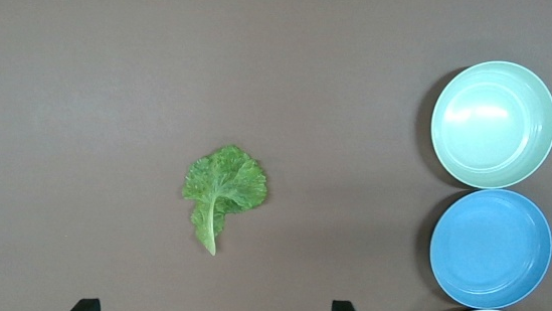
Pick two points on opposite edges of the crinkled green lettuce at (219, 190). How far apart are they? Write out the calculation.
Actual size ~ 14.1 cm
Opposite edges: (192, 221), (251, 157)
Size in pixels = sqrt((251 - 192)**2 + (221 - 157)**2) = 87 px
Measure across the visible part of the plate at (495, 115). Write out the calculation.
Actual size ~ 19.7 cm
Opposite edges: (494, 61), (494, 187)
Size in pixels = 187 - 61 = 126 px
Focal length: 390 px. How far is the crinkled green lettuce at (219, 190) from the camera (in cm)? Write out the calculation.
Depth = focal length * actual size / size in pixels = 390 * 14.1 / 87 = 63.2 cm
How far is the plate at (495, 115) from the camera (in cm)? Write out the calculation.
Depth = focal length * actual size / size in pixels = 390 * 19.7 / 126 = 61.0 cm
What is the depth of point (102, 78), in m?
0.616
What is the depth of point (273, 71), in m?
0.619
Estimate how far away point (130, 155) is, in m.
0.627
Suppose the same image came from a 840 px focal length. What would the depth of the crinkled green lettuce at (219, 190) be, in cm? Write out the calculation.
Depth = focal length * actual size / size in pixels = 840 * 14.1 / 87 = 136.1 cm
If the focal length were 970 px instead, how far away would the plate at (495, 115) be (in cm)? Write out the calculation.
Depth = focal length * actual size / size in pixels = 970 * 19.7 / 126 = 151.7 cm
